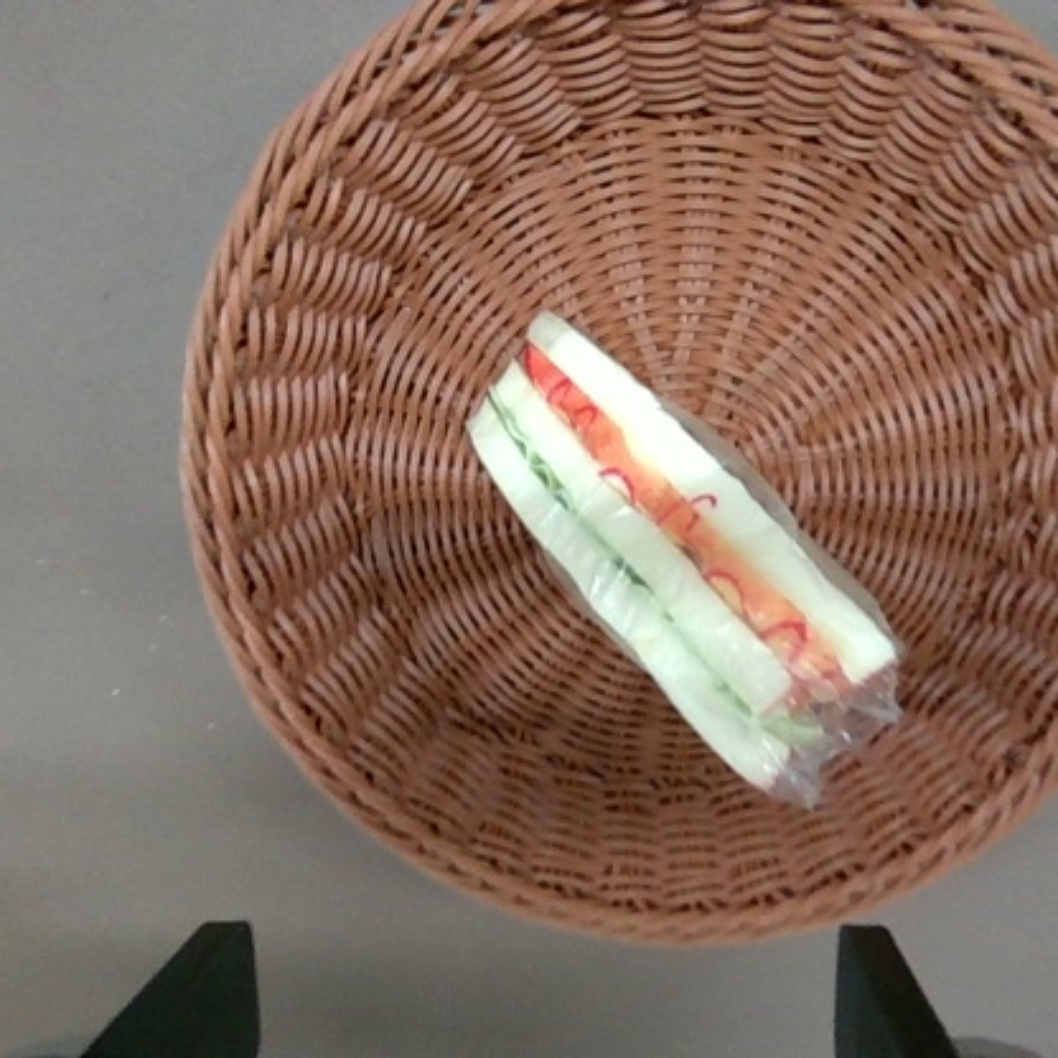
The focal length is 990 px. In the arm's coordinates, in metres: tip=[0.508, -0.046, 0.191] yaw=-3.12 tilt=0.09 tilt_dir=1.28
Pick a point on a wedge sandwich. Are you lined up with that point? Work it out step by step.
Wedge sandwich: at (677, 576)
Going straight down, the gripper lands at: (602, 647)
Error right in the picture: about 0.023 m
Error up in the picture: about 0.042 m
Picture right, in the arm's axes = (cos(yaw), sin(yaw)) = (cos(-3.12), sin(-3.12)) = (-1.000, -0.022)
Picture up, in the arm's axes = (-sin(yaw), cos(yaw)) = (0.022, -1.000)
Move = error right * picture right + error up * picture up = 0.023 * (-1.000, -0.022) + 0.042 * (0.022, -1.000) = (-0.022, -0.043) m
Target = tip + move = (0.508, -0.046) + (-0.022, -0.043) = (0.486, -0.089) m
Distance to move = sqrt((-0.022)^2 + (-0.043)^2) = 0.048 m
Lined up (within 0.02 m)? 0.048 >= 0.02, so no
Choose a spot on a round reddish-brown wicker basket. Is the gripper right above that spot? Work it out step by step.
Round reddish-brown wicker basket: at (354, 283)
Going straight down, the gripper lands at: (602, 647)
Error right in the picture: about -0.072 m
Error up in the picture: about 0.118 m
Picture right, in the arm's axes = (cos(yaw), sin(yaw)) = (cos(-3.12), sin(-3.12)) = (-1.000, -0.022)
Picture up, in the arm's axes = (-sin(yaw), cos(yaw)) = (0.022, -1.000)
Move = error right * picture right + error up * picture up = -0.072 * (-1.000, -0.022) + 0.118 * (0.022, -1.000) = (0.075, -0.116) m
Target = tip + move = (0.508, -0.046) + (0.075, -0.116) = (0.583, -0.162) m
Distance to move = sqrt(0.075^2 + (-0.116)^2) = 0.138 m
Lined up (within 0.02 m)? 0.138 >= 0.02, so no
